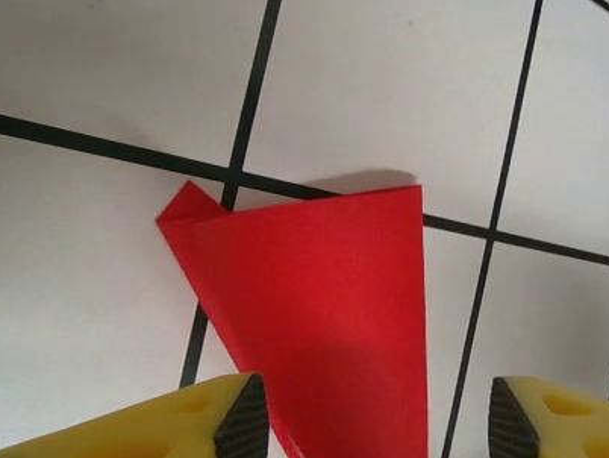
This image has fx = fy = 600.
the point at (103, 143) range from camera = 14 cm
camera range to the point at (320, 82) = 16 cm
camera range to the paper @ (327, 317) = 17 cm
